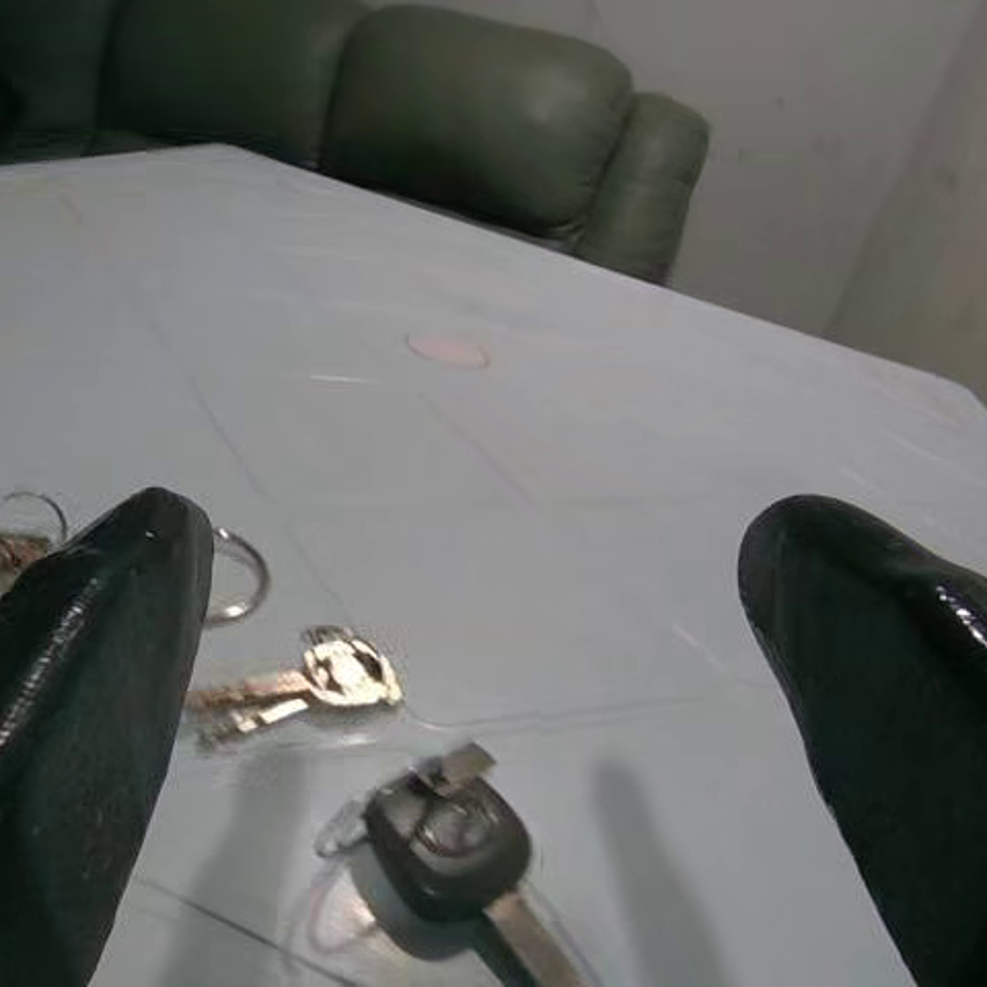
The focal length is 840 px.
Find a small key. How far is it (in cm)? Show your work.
Position in the image: (453, 852)
Endpoints: (420, 916), (530, 861)
Size in the image = √((530 − 420)² + (916 − 861)²) = 123 px
Physical size ≈ 2.6 cm
Distance = focal length × physical size ÷ size in the image = 840 × 2.6 ÷ 123 = 17.8 cm
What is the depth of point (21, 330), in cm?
36.4
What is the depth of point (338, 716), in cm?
20.9
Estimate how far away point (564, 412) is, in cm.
43.0
